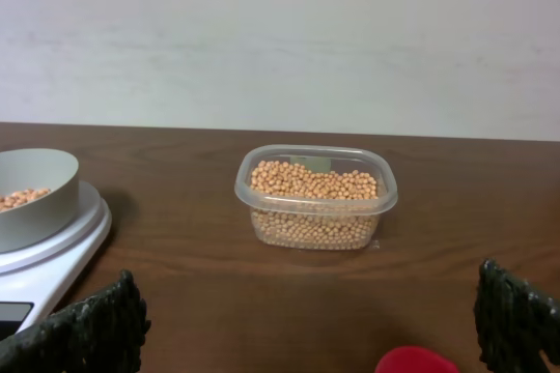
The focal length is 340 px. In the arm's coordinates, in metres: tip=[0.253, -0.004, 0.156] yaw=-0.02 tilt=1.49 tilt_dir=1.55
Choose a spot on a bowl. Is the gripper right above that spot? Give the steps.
Bowl: pixel (20, 224)
Where the gripper would land: below the picture
Error right in the picture ≈ -0.222 m
Error up in the picture ≈ 0.149 m
Picture right, in the arm's axes = (cos(yaw), sin(yaw)) = (cos(-0.02), sin(-0.02)) = (1.000, -0.020)
Picture up, in the arm's axes = (-sin(yaw), cos(yaw)) = (0.020, 1.000)
Move = error right × picture right + error up × picture up = -0.222 × (1.000, -0.020) + 0.149 × (0.020, 1.000) = (-0.219, 0.153) m
New position = tip + move = (0.253, -0.004) + (-0.219, 0.153) = (0.034, 0.149) m
Length of the move = √((-0.219)² + 0.153²) = 0.267 m
Lined up (within 0.02 m)? 0.267 ≥ 0.02, so no
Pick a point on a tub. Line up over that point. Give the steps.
Tub: pixel (245, 192)
Where the gripper would land: below the picture
Error right in the picture ≈ -0.050 m
Error up in the picture ≈ 0.203 m
Picture right, in the arm's axes = (cos(yaw), sin(yaw)) = (cos(-0.02), sin(-0.02)) = (1.000, -0.020)
Picture up, in the arm's axes = (-sin(yaw), cos(yaw)) = (0.020, 1.000)
Move = error right × picture right + error up × picture up = -0.050 × (1.000, -0.020) + 0.203 × (0.020, 1.000) = (-0.046, 0.204) m
New position = tip + move = (0.253, -0.004) + (-0.046, 0.204) = (0.207, 0.200) m
Length of the move = √((-0.046)² + 0.204²) = 0.209 m
Lined up to begin with (within 0.02 m)? 0.209 ≥ 0.02, so no
